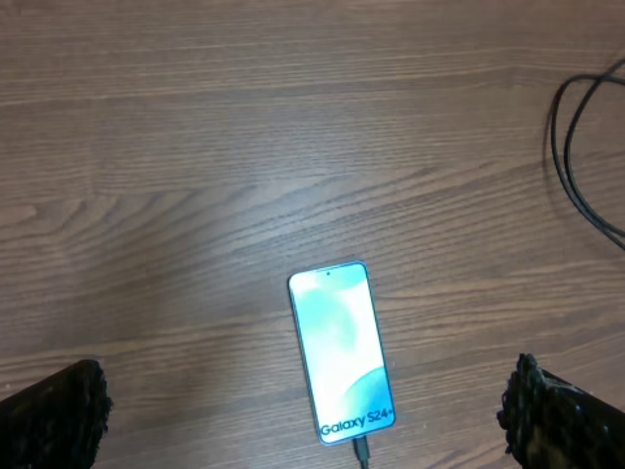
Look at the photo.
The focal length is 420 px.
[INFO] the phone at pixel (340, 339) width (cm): 7.5
